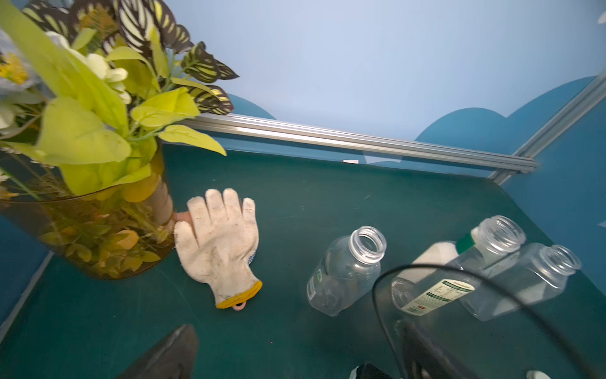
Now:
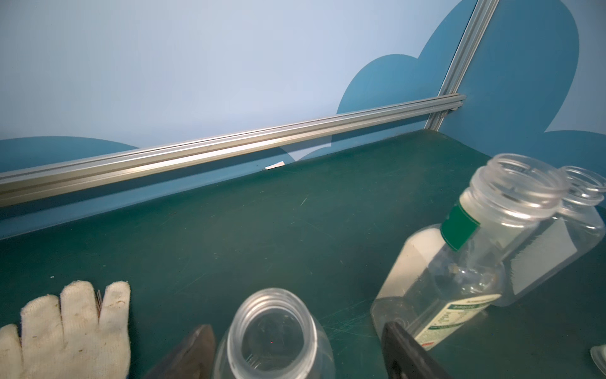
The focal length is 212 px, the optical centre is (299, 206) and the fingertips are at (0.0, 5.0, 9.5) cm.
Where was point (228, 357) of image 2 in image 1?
[351, 242]
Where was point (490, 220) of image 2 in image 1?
[481, 244]
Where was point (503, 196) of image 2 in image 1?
[492, 236]
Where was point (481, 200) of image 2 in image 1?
[481, 233]
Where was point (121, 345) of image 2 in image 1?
[254, 231]
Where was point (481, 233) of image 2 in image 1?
[475, 249]
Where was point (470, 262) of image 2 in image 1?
[464, 263]
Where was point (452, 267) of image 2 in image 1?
[454, 263]
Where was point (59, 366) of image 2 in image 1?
[226, 227]
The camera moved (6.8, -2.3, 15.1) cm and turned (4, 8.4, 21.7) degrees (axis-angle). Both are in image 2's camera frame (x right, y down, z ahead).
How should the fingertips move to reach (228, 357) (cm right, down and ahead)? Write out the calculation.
Same point in image 1: (351, 242)
Lens distortion: small
Without the rotation = (351, 242) rotated by (-4, -8.4, -21.7) degrees = (332, 240)
Disparity in y = 240 − 357 = -117 px
Pixels from centre = 240 − 206 = 34 px
Depth = (focal length × move down − pixels from centre × move ahead) / disparity = (212 × (-2.3) − 34 × 15.1) / (-117) = (-487.6 − 513.4) / (-117) = -1001 / (-117) = 8.6 cm
Right of the camera ≈ -2.8 cm
Down from the camera ≈ 5.7 cm
Offset = (right, down, depth) − fingertips = (-2.8, 5.7, 8.6) − (0.0, 5.0, 9.5) = (-2.8, 0.7, -0.9) cm
Between the fingers? maybe
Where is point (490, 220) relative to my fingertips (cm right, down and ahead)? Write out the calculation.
Same point in image 1: (481, 244)
Lens distortion: small
Without the rotation = (481, 244) rotated by (-4, -8.4, -21.7) degrees = (437, 196)
Disparity in x = 437 − 490 = -53 px
Pixels from centre = 437 − 299 = 138 px
Depth = (focal length × move right − pixels from centre × move ahead) / disparity = (212 × 6.8 − 138 × 15.1) / (-53) = (1441.6 − 2083.8) / (-53) = -642.2 / (-53) = 12.1 cm
Right of the camera = (x − centre x) × depth / focal length = (490 − 299) × 12.1 / 212 = 10.9 cm
Down from the camera = (y − centre y) × depth / focal length = (220 − 206) × 12.1 / 212 = 0.8 cm
Offset = (right, down, depth) − fingertips = (10.9, 0.8, 12.1) − (0.0, 5.0, 9.5) = (10.9, -4.2, 2.6) cm
Between the fingers? no
